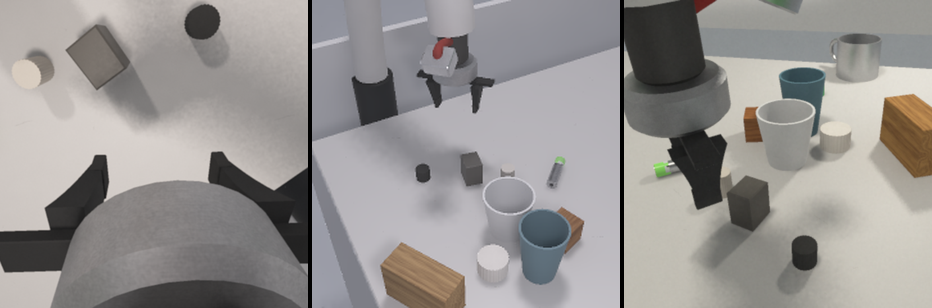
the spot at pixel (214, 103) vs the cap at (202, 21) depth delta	53 mm.
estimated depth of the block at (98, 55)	166 mm.
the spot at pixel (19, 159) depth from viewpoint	254 mm.
